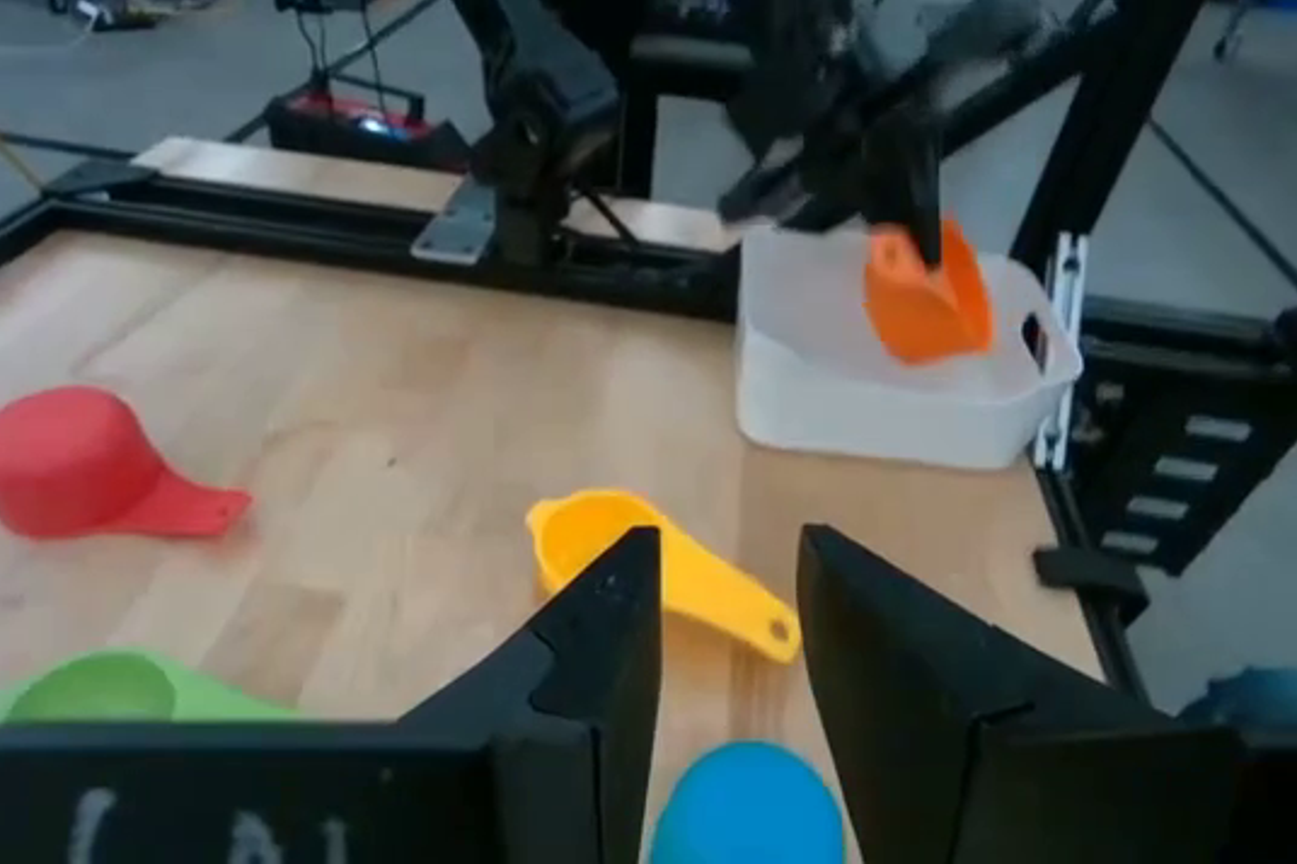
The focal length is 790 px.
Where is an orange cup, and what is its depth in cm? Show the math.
Location: (925, 306)
Edge pixels: (864, 302), (981, 278)
Apparent size = sqrt((981 - 864)^2 + (302 - 278)^2) = 119 px
Real size: about 7.1 cm
Depth = focal length * real size / apparent size = 790 * 7.1 / 119 = 47.1 cm
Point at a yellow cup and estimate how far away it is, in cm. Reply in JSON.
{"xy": [581, 523], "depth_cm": 38.7}
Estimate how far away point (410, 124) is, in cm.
187.8
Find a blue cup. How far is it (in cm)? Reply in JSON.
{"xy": [753, 811], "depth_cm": 28.3}
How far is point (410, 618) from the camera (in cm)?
37.3
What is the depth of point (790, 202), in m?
0.444
